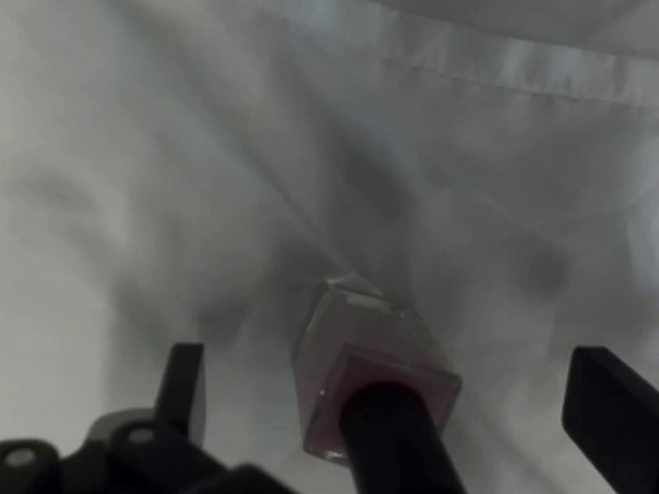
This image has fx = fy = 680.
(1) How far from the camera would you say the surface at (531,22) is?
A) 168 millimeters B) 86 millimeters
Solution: A
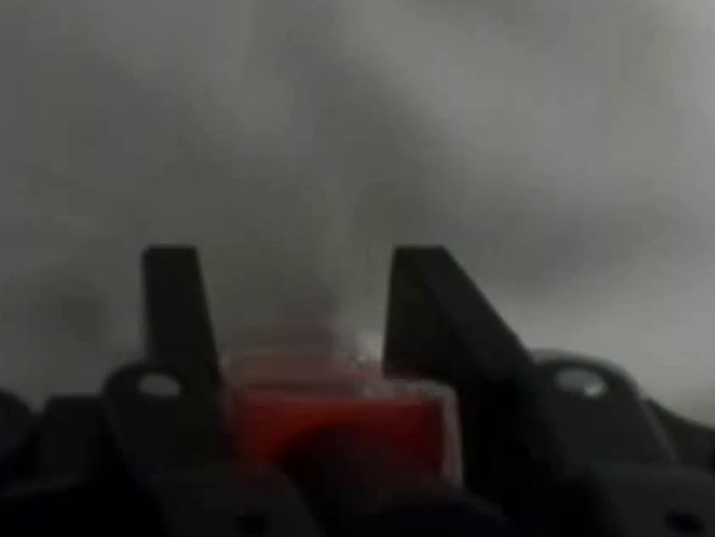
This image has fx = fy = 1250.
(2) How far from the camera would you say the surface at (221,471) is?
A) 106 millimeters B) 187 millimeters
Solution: A
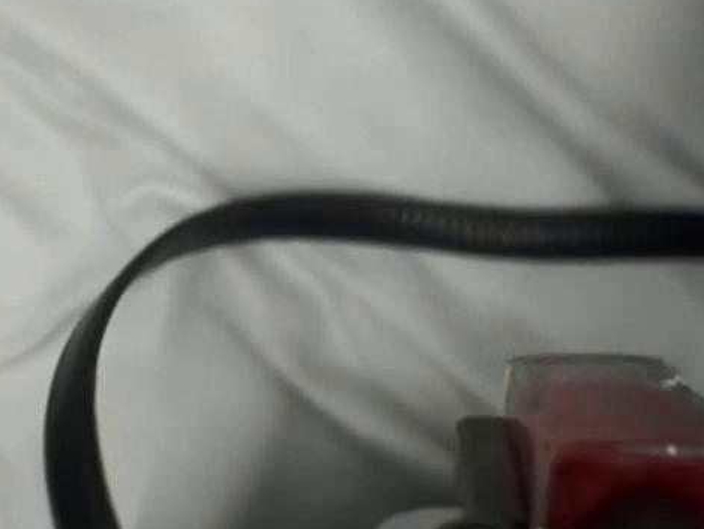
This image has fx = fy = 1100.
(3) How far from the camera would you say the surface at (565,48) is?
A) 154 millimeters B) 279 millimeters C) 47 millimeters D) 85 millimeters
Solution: B
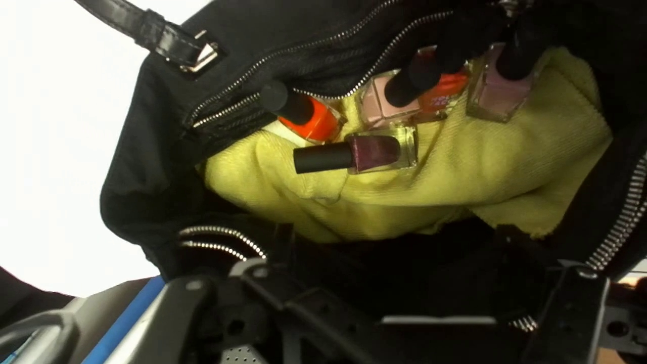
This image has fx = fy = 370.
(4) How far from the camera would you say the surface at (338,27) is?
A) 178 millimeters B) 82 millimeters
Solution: A
